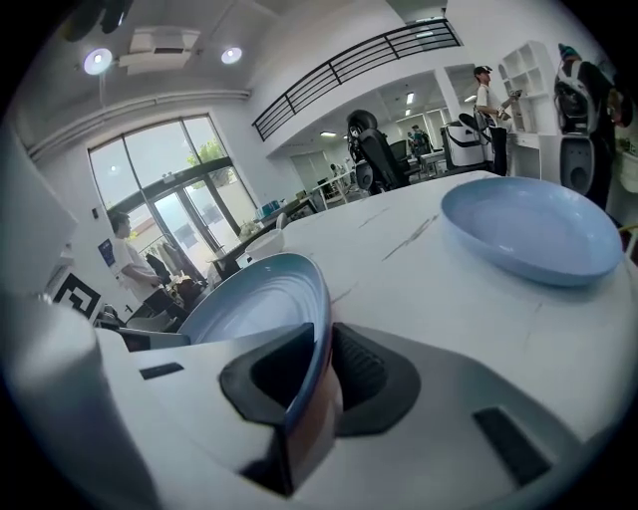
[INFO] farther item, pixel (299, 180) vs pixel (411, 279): pixel (299, 180)
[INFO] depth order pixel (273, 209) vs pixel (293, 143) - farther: pixel (293, 143)
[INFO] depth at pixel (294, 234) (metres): 0.44
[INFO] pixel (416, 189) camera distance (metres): 0.35
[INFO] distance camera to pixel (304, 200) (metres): 1.46
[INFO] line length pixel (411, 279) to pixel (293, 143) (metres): 6.16
